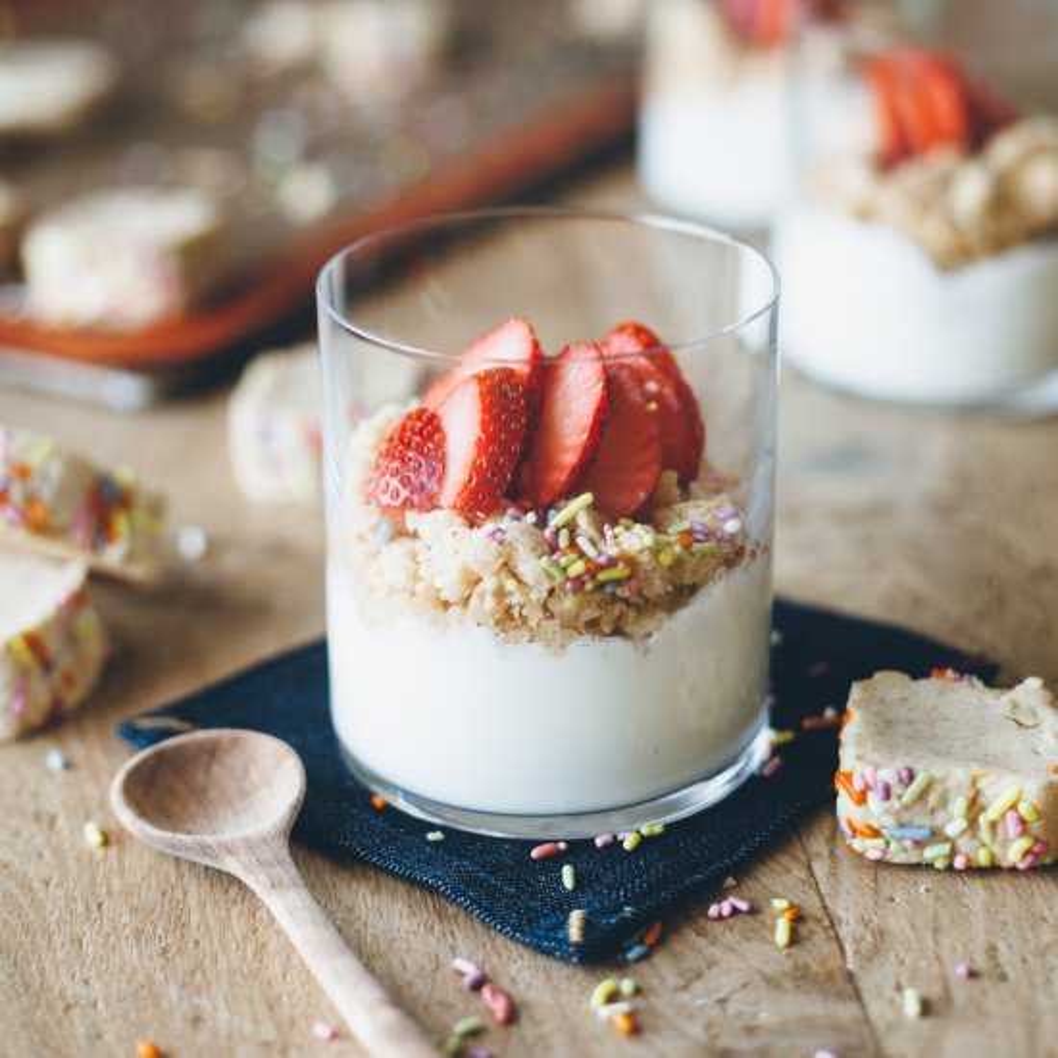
[request] Give me the range from the camera to the spoon bowl at 210,789. Give it in inches.
[reply] Approximately 16.3 in.
[request] Give me the depth of the dark blue denim napkin. Give it in inches.
[reply] Approximately 15.7 in.
[request] What's the distance to the glass rim at 543,214 from the camera position (inches)?
[reply] Approximately 17.6 in.
[request] In terms of distance from the camera, does pixel 764,4 exceed the clear drinking glass at 554,589? Yes or no?
[reply] Yes.
[request] What distance separates the sliced strawberry at 564,424 from the camera (inches)?
[reply] Approximately 15.3 in.
